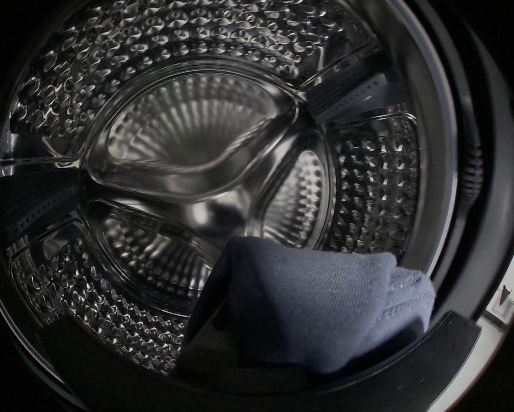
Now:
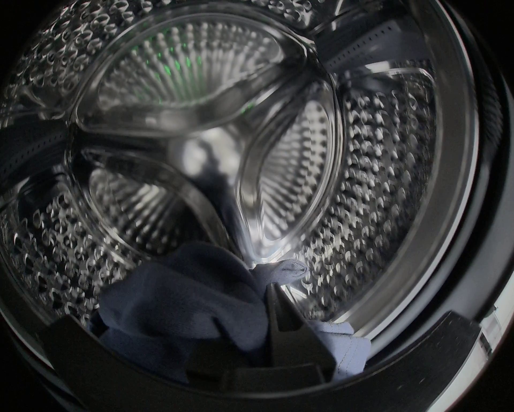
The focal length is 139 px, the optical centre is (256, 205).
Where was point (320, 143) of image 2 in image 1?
[315, 193]
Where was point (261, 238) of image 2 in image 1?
hidden
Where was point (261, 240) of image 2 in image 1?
hidden
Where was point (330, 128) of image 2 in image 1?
[323, 178]
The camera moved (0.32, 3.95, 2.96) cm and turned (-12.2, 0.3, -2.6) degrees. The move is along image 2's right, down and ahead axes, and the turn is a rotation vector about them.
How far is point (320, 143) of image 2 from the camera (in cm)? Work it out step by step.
Same point in image 1: (315, 193)
Lens distortion: too large to triangulate
Estimated depth ≈ 23.3 cm
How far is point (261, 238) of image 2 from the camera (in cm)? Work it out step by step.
Same point in image 1: hidden, so can't triangulate
Estimated depth ≈ 26.2 cm
